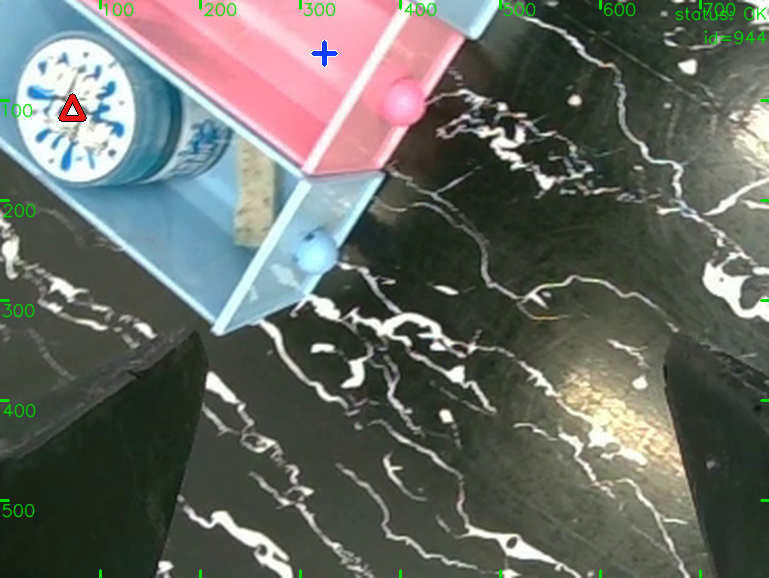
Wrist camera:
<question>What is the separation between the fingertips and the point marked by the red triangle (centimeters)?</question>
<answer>approx. 25.0 cm</answer>
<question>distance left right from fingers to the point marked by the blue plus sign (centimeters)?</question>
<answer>5.6 cm left</answer>
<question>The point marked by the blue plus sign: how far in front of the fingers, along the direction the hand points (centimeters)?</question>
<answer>approx. 22.9 cm</answer>
